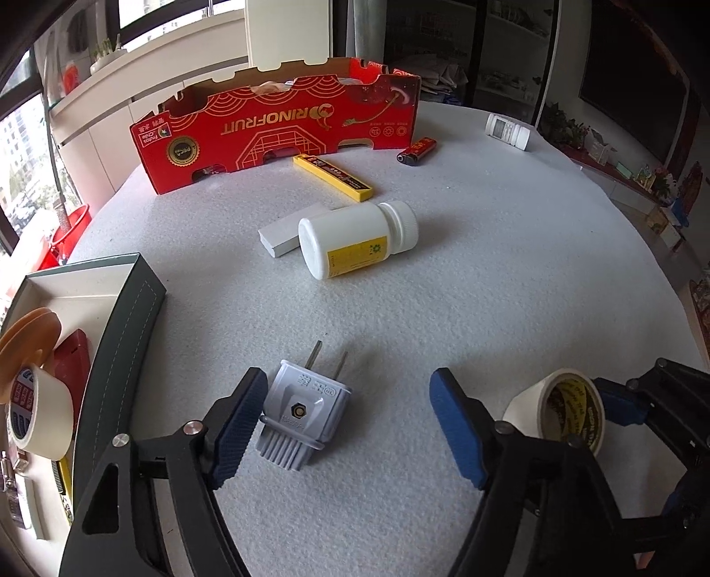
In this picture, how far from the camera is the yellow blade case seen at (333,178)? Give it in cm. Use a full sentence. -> The range from the camera to the yellow blade case seen at (333,178) is 20.8 cm.
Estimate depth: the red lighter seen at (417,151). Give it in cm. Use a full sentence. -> The red lighter seen at (417,151) is at a depth of 24.2 cm.
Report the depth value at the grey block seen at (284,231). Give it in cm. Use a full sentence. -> The grey block seen at (284,231) appears at a camera distance of 16.6 cm.
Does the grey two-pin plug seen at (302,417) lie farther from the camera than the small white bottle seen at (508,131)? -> Nope
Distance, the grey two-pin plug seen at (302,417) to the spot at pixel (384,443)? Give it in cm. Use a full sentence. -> Between the grey two-pin plug seen at (302,417) and the spot at pixel (384,443), the distance is 3.8 cm.
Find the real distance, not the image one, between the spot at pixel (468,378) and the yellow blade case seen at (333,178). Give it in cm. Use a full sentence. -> The vector from the spot at pixel (468,378) to the yellow blade case seen at (333,178) has a length of 17.9 cm.
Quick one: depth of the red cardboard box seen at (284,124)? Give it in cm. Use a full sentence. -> From the viewpoint of this photo, the red cardboard box seen at (284,124) is 21.4 cm away.
